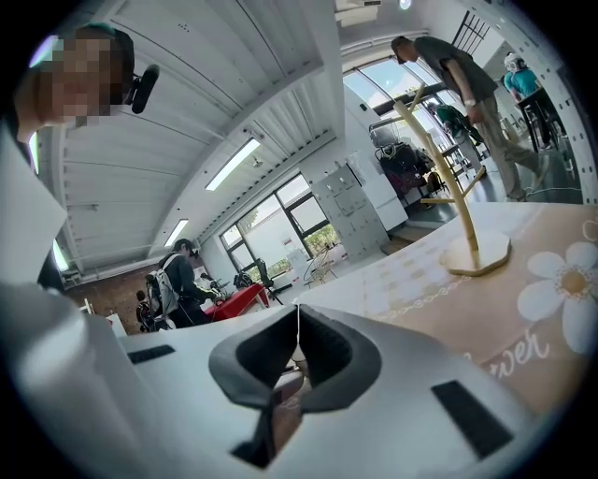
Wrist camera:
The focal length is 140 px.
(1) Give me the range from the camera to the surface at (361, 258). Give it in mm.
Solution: 2700mm
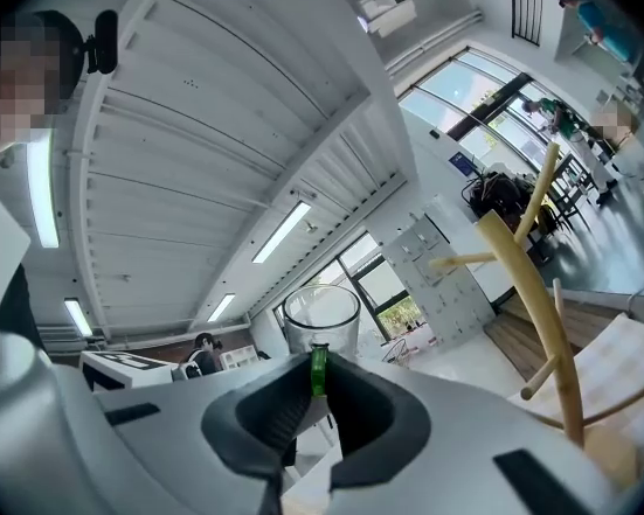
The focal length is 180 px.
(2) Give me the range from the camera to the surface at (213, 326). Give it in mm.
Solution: 3992mm
